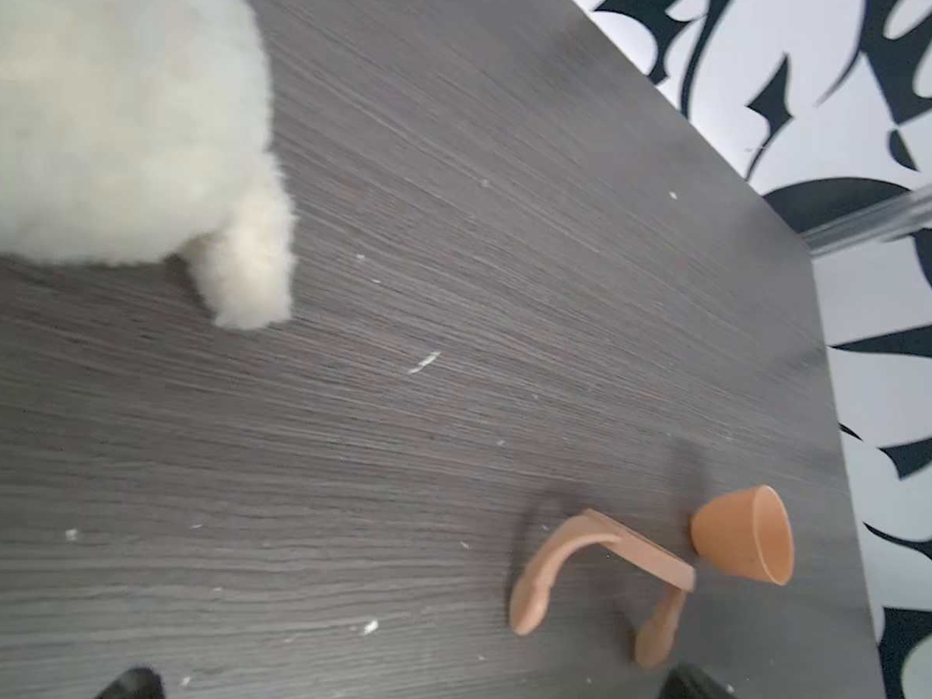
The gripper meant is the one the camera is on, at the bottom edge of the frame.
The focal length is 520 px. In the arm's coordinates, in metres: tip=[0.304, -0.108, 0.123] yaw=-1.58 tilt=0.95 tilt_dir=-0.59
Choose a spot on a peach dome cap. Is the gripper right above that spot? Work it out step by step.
Peach dome cap: at (747, 534)
Where the gripper would land: (212, 633)
Error right in the image ~ 0.339 m
Error up in the image ~ 0.038 m
Image right, in the arm's axes = (cos(yaw), sin(yaw)) = (cos(-1.58), sin(-1.58)) = (-0.009, -1.000)
Image up, in the arm's axes = (-sin(yaw), cos(yaw)) = (1.000, -0.009)
Move = error right * image right + error up * image up = 0.339 * (-0.009, -1.000) + 0.038 * (1.000, -0.009) = (0.035, -0.339) m
New position = tip + move = (0.304, -0.108) + (0.035, -0.339) = (0.339, -0.447) m
Distance to move = sqrt(0.035**2 + (-0.339)**2) = 0.341 m
Lined up (within 0.02 m)? 0.341 >= 0.02, so no
